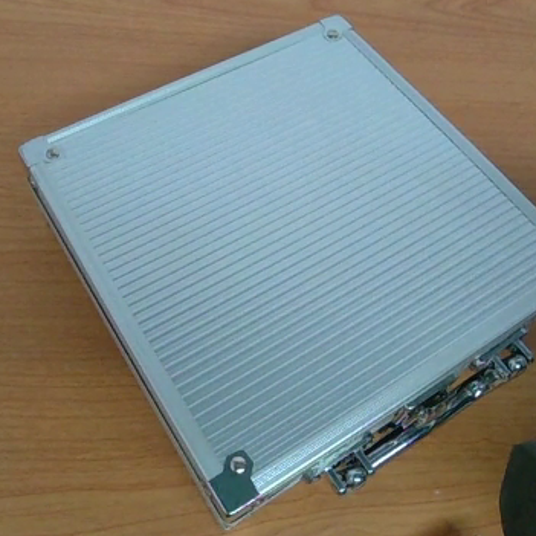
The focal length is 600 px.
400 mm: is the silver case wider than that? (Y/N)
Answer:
N.
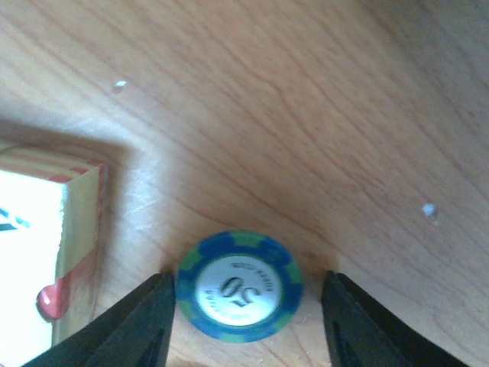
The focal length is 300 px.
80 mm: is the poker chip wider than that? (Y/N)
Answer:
N.
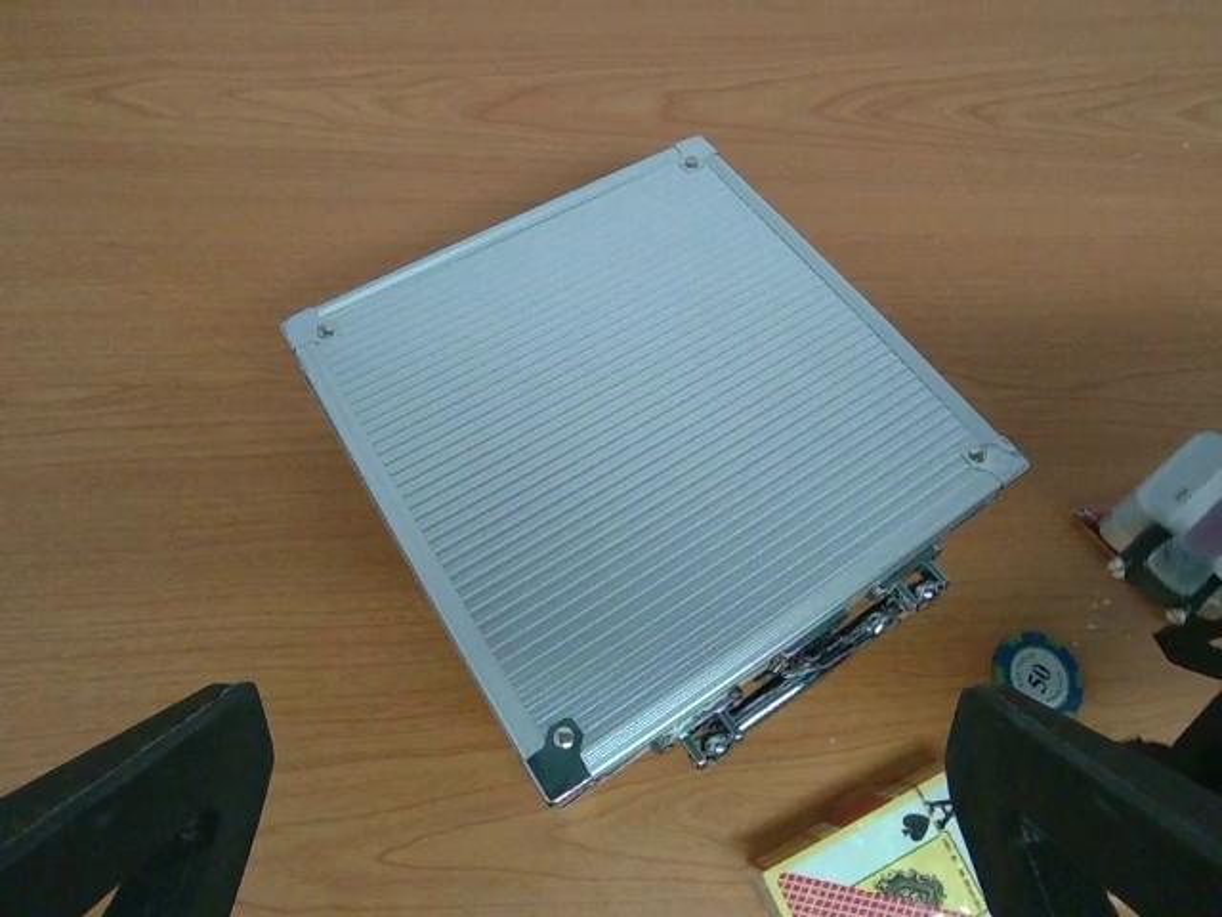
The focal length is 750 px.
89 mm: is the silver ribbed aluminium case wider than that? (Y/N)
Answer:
Y.
